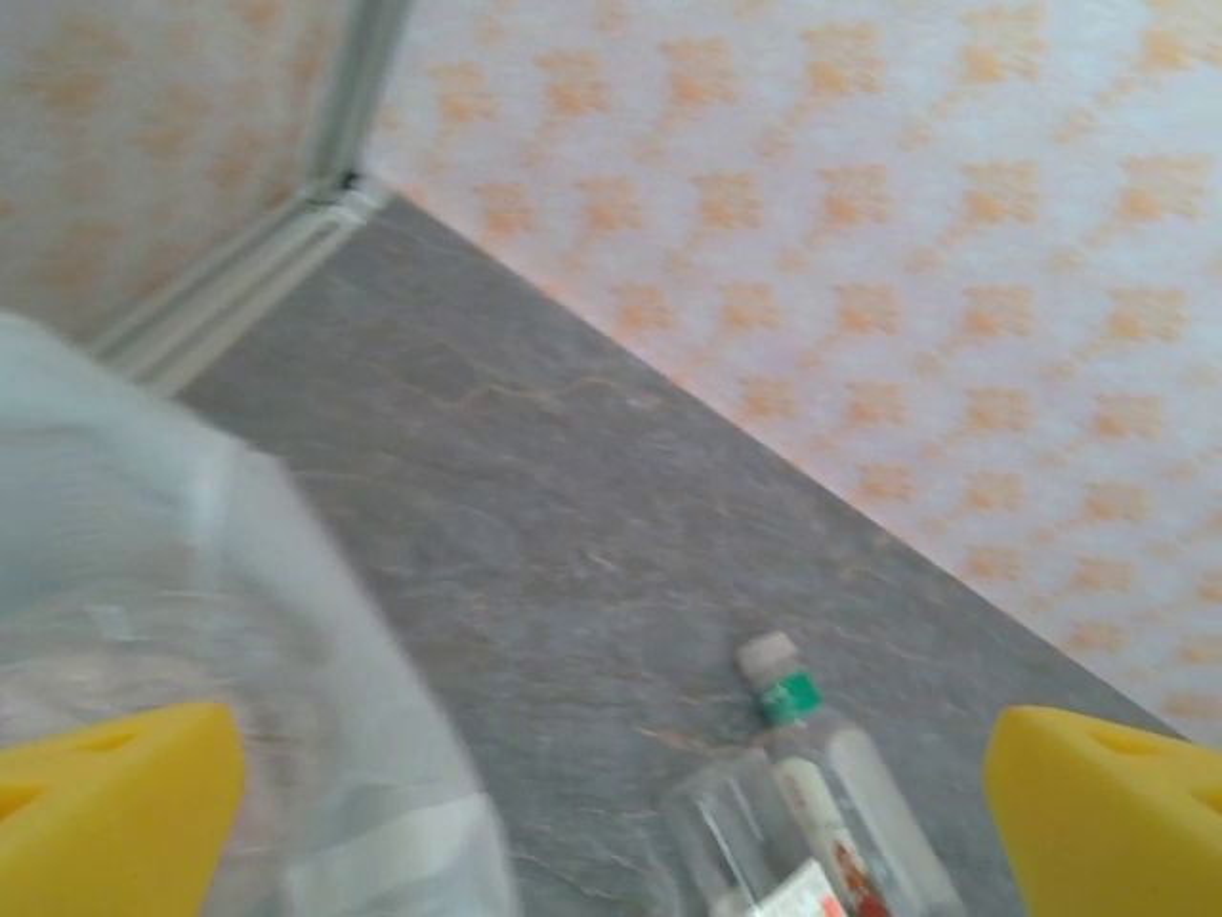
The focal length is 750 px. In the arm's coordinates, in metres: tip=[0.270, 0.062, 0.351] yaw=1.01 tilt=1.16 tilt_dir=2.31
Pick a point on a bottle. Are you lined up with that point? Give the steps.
Bottle: at (850, 810)
Going straight down, the gripper lands at: (443, 818)
Gap right in the image ≈ 0.342 m
Gap up in the image ≈ 0.073 m
Image right, in the arm's axes = (cos(yaw), sin(yaw)) = (cos(1.01), sin(1.01)) = (0.532, 0.847)
Image up, in the arm's axes = (-sin(yaw), cos(yaw)) = (-0.847, 0.532)
Move = gap right × image right + gap up × image up = 0.342 × (0.532, 0.847) + 0.073 × (-0.847, 0.532) = (0.120, 0.329) m
Target = tip + move = (0.270, 0.062) + (0.120, 0.329) = (0.390, 0.391) m
Length of the move = √(0.120² + 0.329²) = 0.350 m
Lined up (within 0.02 m)? 0.350 ≥ 0.02, so no
